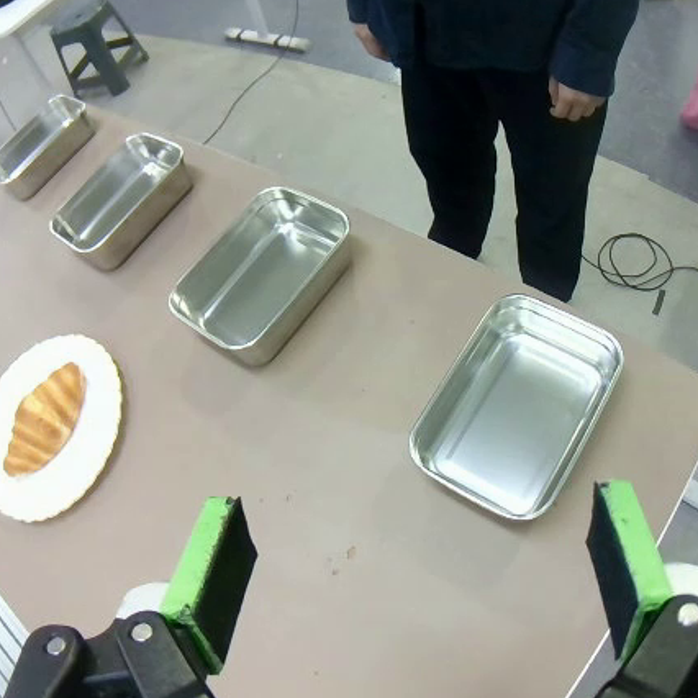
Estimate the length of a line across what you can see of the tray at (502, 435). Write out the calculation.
Real size ≈ 13.3 cm
Edge pixels: (450, 370), (586, 440)
Apparent size = √((586 - 450)² + (440 - 370)²) = 153 px
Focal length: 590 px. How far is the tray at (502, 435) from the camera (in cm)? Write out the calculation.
Depth = focal length · real size / apparent size = 590 · 13.3 / 153 = 51.3 cm
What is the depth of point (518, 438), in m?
0.519
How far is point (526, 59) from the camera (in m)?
0.764
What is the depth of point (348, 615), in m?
0.472
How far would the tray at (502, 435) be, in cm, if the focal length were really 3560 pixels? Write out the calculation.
Depth = focal length · real size / apparent size = 3560 · 13.3 / 153 = 309.5 cm
